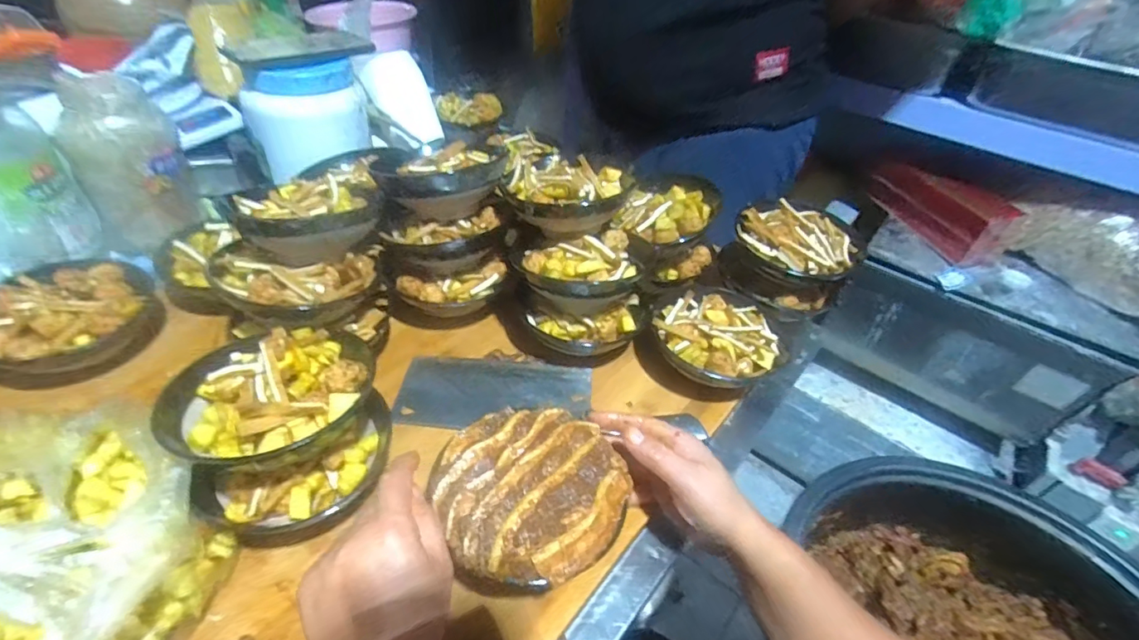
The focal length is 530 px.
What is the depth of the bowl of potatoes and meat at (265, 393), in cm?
36.2
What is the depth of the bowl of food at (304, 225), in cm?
45.9
